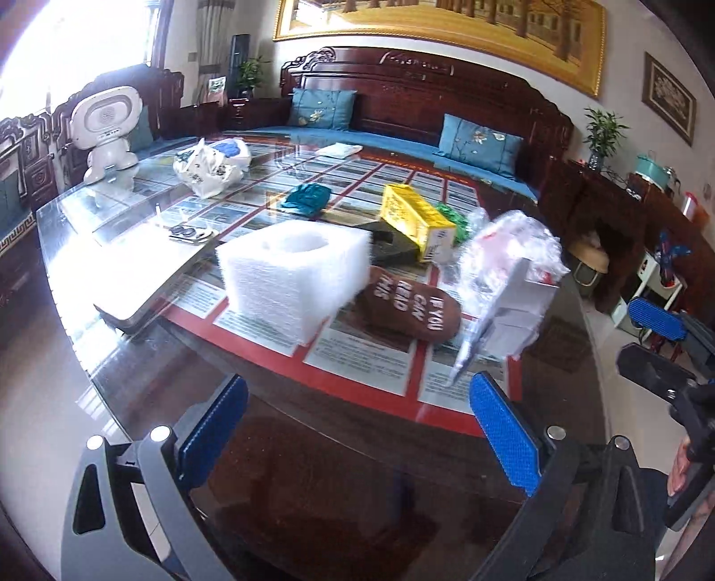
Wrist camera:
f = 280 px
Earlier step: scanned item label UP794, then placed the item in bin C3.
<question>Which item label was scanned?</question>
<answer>UP794</answer>
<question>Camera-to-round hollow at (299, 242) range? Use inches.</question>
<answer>7.4 in.</answer>
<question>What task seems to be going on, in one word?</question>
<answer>Tidying</answer>
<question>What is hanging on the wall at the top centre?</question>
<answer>A gold-framed picture</answer>
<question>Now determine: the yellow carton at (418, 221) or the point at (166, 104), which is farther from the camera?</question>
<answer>The point at (166, 104).</answer>
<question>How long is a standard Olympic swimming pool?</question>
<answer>A standard Olympic swimming pool is 50 metres long.</answer>
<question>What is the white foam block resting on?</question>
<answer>The table</answer>
